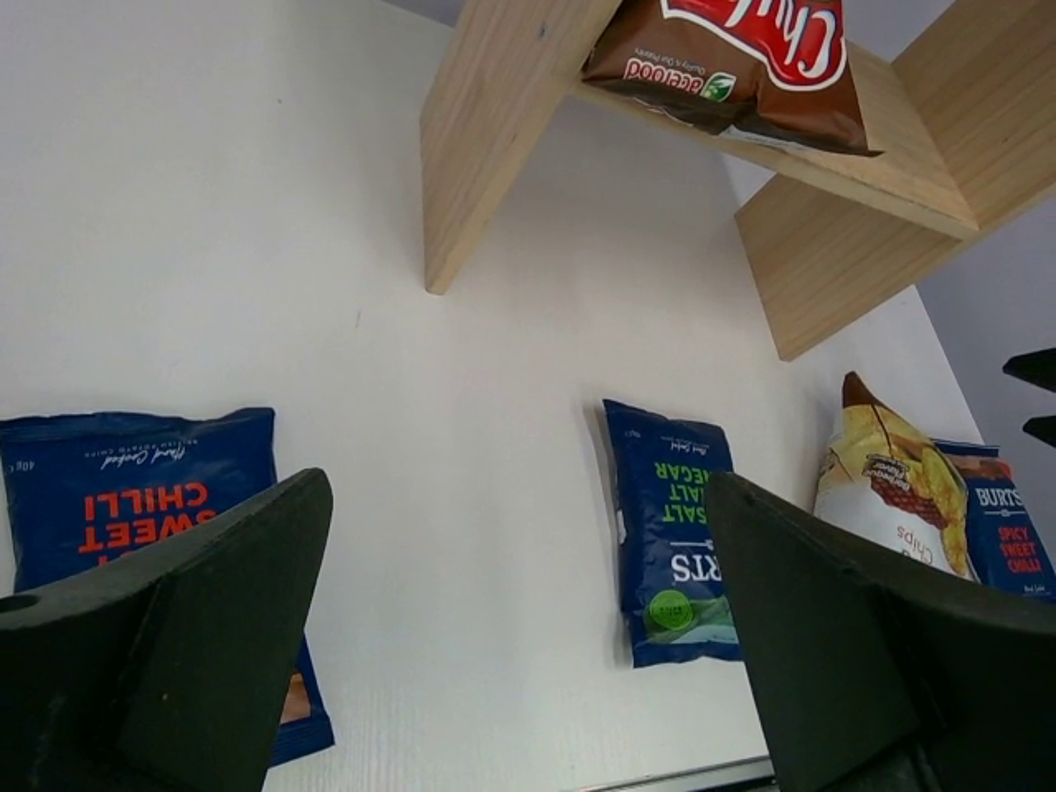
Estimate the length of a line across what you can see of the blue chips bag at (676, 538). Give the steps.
True size ≈ 18.1 cm
Endpoints: (667, 419), (686, 660)
Size in pixels = √((686 - 667)² + (660 - 419)²) = 242 px
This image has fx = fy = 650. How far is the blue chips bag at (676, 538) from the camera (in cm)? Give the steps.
Depth = focal length · true size / size in pixels = 650 · 18.1 / 242 = 48.6 cm
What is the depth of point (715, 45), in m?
0.318
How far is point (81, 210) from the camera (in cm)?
40.9
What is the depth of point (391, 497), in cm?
41.8
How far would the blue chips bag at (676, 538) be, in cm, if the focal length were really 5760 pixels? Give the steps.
Depth = focal length · true size / size in pixels = 5760 · 18.1 / 242 = 430.8 cm
